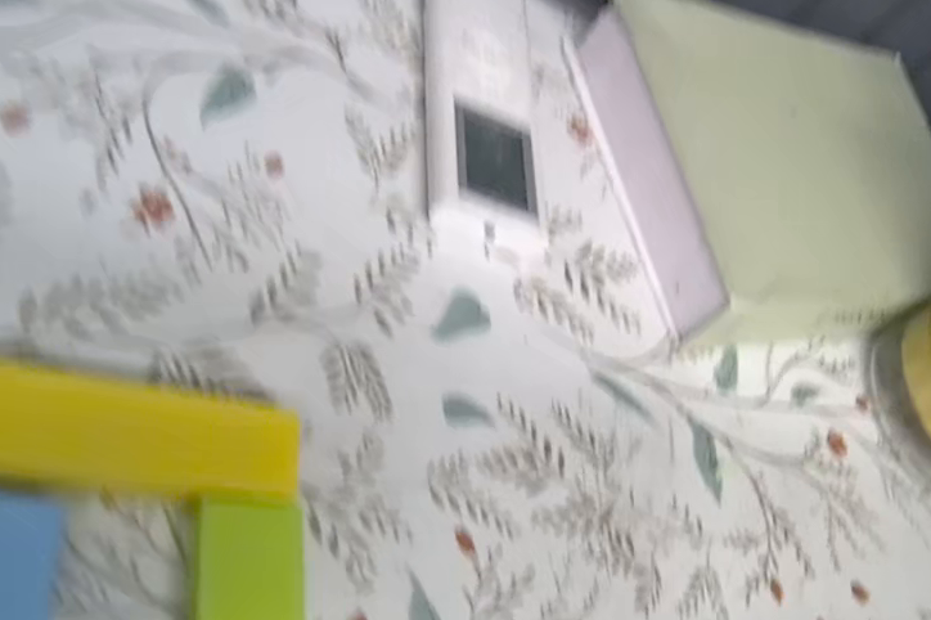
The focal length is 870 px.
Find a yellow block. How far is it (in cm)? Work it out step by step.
Pixel: (46, 426)
Opposite edges: (123, 491), (131, 382)
Apparent size = √((131 - 123)² + (491 - 382)²) = 109 px
Actual size ≈ 3.0 cm
Depth = focal length × actual size / apparent size = 870 × 3.0 / 109 = 23.9 cm
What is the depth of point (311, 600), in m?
0.269
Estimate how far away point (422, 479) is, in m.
0.307
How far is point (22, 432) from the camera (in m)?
0.229
